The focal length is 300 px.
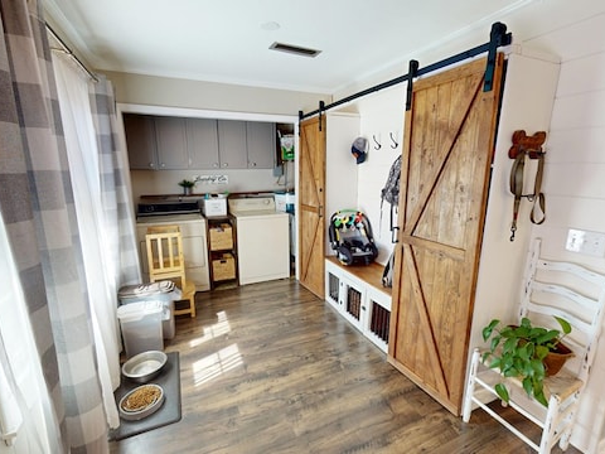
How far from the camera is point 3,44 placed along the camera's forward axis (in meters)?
0.89

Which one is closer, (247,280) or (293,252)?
(247,280)

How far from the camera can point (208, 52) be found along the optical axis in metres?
2.56

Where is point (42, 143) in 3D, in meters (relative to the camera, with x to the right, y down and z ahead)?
(-0.94, -0.30, 1.09)

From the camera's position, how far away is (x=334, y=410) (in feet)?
6.32

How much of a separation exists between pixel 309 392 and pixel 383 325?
0.85 meters

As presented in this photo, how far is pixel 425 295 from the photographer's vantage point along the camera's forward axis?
1.98m

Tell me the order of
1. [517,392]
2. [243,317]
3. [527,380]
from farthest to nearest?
[243,317] → [517,392] → [527,380]

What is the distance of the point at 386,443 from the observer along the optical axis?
5.54 ft

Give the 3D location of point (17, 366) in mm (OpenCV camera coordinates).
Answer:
(-1065, 520, 1129)

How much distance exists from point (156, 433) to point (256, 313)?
1.49 meters

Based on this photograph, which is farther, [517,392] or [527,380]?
[517,392]

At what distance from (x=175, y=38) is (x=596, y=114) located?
8.95 feet

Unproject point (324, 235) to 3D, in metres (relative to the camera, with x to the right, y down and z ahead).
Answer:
(0.25, 0.09, 3.37)

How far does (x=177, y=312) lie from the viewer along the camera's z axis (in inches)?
123

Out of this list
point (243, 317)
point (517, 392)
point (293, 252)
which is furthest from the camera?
point (293, 252)

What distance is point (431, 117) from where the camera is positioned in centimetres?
183

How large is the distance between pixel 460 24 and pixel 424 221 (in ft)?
4.52

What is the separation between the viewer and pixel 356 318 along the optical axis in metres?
2.90

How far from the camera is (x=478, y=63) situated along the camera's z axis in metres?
1.53

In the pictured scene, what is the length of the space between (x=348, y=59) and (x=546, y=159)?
183 centimetres

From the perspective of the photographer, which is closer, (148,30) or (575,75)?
(575,75)

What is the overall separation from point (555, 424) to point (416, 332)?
2.68 ft
